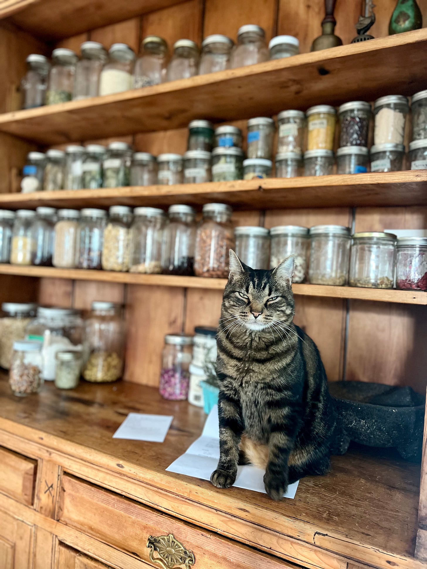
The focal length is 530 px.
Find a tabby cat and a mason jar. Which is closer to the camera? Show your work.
Tabby cat: at (270, 384), depth ≈ 86.3 cm
Mason jar: at (329, 255), depth ≈ 105.8 cm
Depths: 86.3 < 105.8
Answer: tabby cat
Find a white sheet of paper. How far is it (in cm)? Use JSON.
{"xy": [209, 458], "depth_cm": 96.4}
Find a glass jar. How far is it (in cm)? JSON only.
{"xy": [214, 241], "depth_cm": 115.7}
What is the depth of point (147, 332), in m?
1.43
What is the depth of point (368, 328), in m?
1.14
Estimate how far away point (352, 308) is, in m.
1.16
